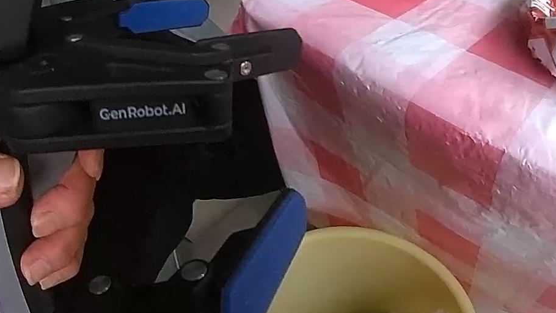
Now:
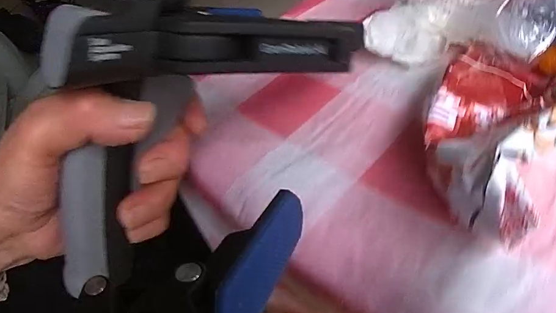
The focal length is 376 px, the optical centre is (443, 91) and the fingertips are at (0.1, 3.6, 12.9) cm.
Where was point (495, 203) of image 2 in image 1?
out of view
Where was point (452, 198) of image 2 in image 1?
out of view
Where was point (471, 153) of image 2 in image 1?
out of view
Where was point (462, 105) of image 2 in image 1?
[552, 5]
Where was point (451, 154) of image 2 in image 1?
out of view
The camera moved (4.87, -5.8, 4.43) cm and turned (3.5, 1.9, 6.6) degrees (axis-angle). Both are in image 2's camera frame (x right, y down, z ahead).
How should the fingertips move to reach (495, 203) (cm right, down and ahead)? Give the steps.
In image 1: out of view, so can't triangulate
Estimated depth ≈ 13.1 cm
Right of the camera = (x − centre x) × depth / focal length = (495 − 443) × 13.1 / 376 = 1.8 cm
Down from the camera = (y − centre y) × depth / focal length = (203 − 91) × 13.1 / 376 = 3.9 cm
Offset = (right, down, depth) − fingertips = (1.8, 3.9, 13.1) − (0.1, 3.6, 12.9) = (1.7, 0.3, 0.2) cm
Is that point where the fingertips would close? yes
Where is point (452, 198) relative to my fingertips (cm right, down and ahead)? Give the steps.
In image 1: out of view, so can't triangulate
Estimated depth ≈ 15.4 cm
Right of the camera = (x − centre x) × depth / focal length = (452 − 443) × 15.4 / 376 = 0.4 cm
Down from the camera = (y − centre y) × depth / focal length = (198 − 91) × 15.4 / 376 = 4.4 cm
Offset = (right, down, depth) − fingertips = (0.4, 4.4, 15.4) − (0.1, 3.6, 12.9) = (0.3, 0.8, 2.5) cm
Is that point where the fingertips would close? no
